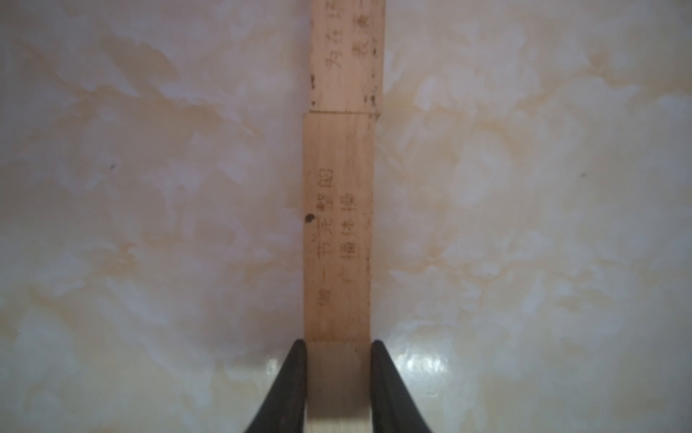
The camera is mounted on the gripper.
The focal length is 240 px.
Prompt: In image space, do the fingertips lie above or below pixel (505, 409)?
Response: above

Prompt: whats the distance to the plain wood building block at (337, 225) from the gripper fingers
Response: approx. 0.050 metres

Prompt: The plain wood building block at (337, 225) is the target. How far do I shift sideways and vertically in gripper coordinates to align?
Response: 0.001 metres left, then 0.049 metres up

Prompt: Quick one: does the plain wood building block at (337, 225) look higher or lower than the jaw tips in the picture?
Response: higher

